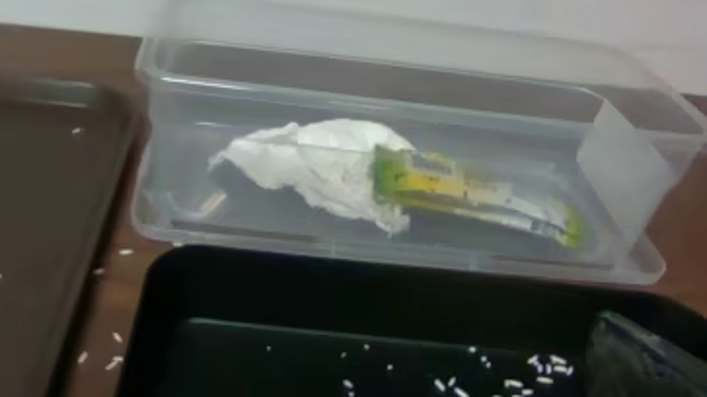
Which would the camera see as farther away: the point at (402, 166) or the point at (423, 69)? the point at (423, 69)
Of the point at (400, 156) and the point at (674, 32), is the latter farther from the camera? yes
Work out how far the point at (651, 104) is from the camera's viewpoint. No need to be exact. 42 centimeters
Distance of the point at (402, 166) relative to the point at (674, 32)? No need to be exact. 41 centimeters
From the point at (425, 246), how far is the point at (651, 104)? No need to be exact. 17 centimeters
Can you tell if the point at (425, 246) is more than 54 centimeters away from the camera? no
